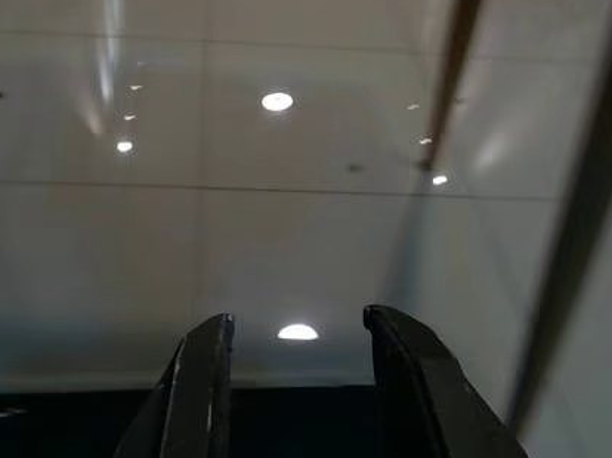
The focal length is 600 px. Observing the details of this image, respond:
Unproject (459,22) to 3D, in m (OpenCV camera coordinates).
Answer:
(0.254, -0.344, 1.046)

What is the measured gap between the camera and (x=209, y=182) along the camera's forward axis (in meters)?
1.142

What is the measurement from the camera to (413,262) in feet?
3.555

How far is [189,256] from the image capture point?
1.021 m

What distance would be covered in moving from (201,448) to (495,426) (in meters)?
0.038

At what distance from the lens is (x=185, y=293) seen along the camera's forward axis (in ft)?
3.178

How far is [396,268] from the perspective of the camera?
1.070 m

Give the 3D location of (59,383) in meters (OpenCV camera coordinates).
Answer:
(-0.353, 0.222, 0.838)

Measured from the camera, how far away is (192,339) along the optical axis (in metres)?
0.096

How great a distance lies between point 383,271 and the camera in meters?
1.061

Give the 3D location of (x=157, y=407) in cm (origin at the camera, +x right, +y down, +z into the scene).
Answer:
(-2.0, 2.4, 8.0)

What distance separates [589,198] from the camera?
59.5 centimetres

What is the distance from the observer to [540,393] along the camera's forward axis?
75.5 centimetres
